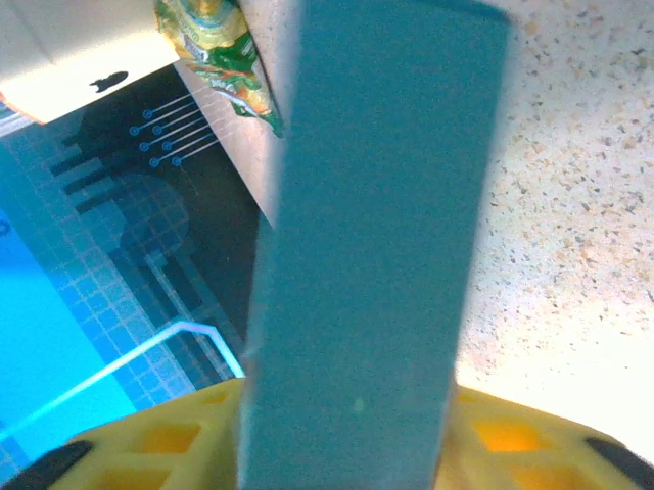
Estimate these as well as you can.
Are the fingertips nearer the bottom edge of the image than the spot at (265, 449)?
no
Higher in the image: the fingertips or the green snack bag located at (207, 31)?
the green snack bag located at (207, 31)
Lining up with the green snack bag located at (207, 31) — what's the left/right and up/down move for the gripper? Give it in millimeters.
92 mm left / 87 mm up
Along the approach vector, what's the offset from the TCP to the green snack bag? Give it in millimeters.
268 mm
